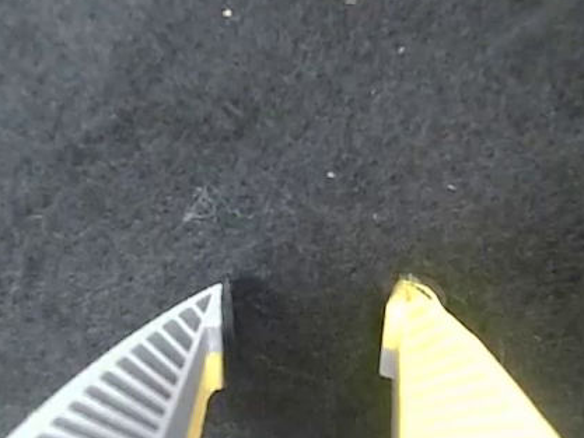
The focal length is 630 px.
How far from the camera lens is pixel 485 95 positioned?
0.465 feet

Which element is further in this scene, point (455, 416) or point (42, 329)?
point (42, 329)

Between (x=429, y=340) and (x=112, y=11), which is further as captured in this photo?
(x=112, y=11)

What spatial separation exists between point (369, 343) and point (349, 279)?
0.68 inches

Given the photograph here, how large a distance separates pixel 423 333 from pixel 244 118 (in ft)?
0.206

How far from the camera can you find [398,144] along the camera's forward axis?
0.477ft

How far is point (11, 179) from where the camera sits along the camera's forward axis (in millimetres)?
152

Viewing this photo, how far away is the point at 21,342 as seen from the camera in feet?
0.532

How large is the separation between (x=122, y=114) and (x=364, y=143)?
0.187 ft

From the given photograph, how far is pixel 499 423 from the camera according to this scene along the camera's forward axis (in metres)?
0.093

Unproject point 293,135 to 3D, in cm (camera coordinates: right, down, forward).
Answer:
(0.0, -1.9, 14.6)

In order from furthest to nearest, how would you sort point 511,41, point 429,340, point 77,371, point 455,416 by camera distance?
point 77,371 → point 511,41 → point 429,340 → point 455,416

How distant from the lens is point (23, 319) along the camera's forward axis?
0.161 m

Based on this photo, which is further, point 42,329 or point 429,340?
point 42,329

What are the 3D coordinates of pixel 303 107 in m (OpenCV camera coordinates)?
(0.003, -0.026, 0.145)

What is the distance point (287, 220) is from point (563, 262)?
0.213 ft

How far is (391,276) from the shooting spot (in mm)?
153

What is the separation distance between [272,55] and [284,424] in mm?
92

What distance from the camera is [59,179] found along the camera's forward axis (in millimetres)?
152

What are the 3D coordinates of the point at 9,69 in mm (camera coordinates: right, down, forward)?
(-66, -35, 146)

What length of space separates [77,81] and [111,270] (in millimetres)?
46

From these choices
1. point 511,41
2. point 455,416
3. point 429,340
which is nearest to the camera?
point 455,416

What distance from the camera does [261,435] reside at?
0.539 ft
